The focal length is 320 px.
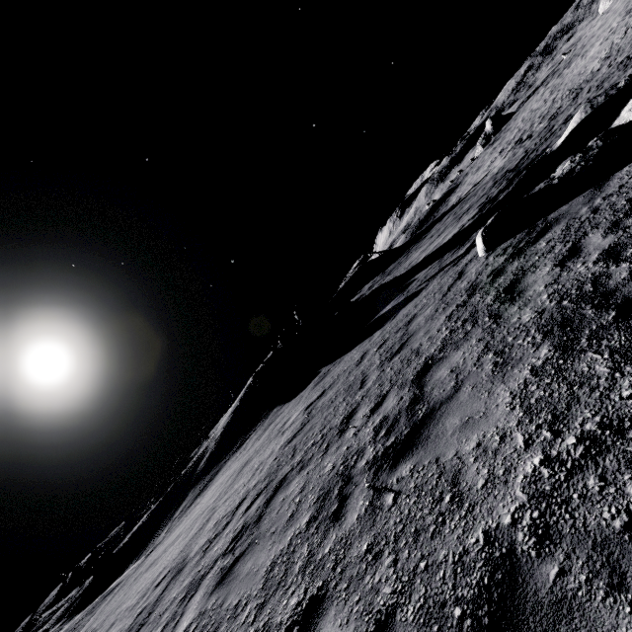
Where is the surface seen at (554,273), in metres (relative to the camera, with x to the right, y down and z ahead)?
(3.81, -0.69, 5.04)

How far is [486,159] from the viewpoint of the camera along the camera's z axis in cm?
6575

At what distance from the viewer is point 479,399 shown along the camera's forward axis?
3900mm

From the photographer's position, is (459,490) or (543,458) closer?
(543,458)

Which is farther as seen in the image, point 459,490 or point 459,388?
point 459,388

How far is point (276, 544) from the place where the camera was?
5004mm

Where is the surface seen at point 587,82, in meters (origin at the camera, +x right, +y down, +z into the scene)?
(26.32, -22.68, 30.69)

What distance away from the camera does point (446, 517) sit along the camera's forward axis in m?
2.88

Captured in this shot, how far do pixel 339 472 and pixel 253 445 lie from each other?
10010 millimetres

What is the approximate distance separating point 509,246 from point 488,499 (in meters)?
7.34

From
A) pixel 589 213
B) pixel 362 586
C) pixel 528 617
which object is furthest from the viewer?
pixel 589 213

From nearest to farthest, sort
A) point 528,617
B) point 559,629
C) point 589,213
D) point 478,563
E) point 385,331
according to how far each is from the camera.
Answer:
point 559,629 < point 528,617 < point 478,563 < point 589,213 < point 385,331

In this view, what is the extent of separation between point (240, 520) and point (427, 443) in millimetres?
5494

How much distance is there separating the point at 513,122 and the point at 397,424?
94.6 metres

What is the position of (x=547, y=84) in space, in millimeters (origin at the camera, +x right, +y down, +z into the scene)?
(50289, -50289, 68625)

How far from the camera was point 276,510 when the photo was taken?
6105 millimetres

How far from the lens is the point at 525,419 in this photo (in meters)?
3.07

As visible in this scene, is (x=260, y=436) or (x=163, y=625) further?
(x=260, y=436)

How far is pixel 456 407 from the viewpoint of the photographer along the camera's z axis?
414 cm

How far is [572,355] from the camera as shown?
3.29 meters

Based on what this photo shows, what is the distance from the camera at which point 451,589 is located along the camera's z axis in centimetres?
234

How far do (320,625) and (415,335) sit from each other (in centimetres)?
627

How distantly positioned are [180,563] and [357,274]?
54661mm
